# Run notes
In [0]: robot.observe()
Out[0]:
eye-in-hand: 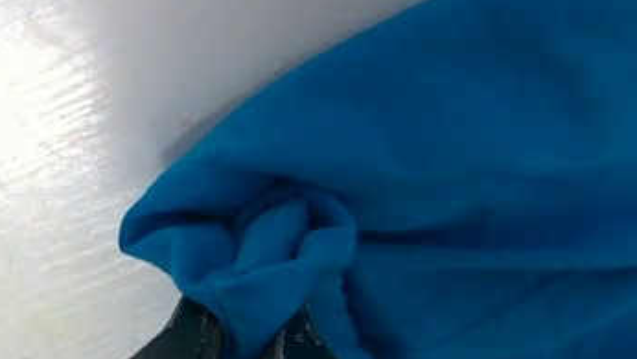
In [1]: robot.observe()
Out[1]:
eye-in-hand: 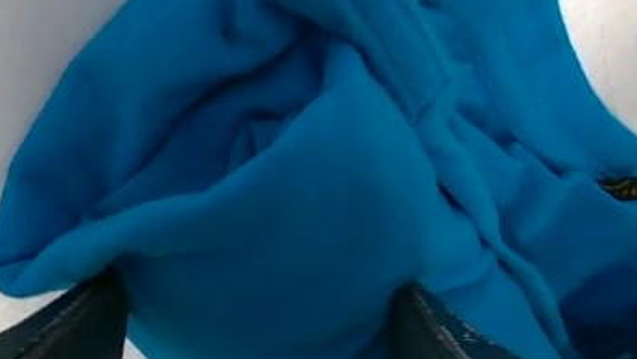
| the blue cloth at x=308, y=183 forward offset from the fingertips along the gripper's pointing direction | 0.006 m |
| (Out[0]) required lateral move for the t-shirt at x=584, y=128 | Right |
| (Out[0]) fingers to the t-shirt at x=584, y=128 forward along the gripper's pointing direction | 0.021 m |
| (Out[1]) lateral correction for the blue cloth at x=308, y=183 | Right 0.010 m |
